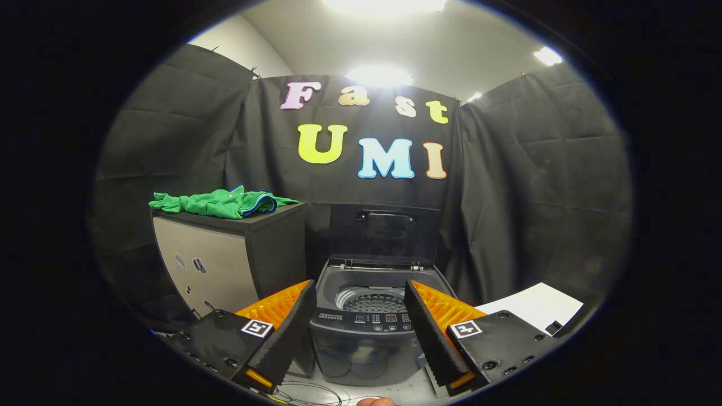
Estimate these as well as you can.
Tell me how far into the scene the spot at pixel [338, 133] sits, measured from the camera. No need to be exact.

Approximately 1.10 m.

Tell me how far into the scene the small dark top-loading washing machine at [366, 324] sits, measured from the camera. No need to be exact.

Approximately 0.31 m.

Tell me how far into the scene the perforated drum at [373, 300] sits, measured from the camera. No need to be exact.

Approximately 0.53 m.

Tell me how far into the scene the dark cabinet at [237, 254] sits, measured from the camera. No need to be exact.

Approximately 0.24 m.

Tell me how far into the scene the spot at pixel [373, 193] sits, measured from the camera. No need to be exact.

Approximately 1.12 m.

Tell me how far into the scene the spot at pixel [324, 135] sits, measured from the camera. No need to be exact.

Approximately 1.09 m.

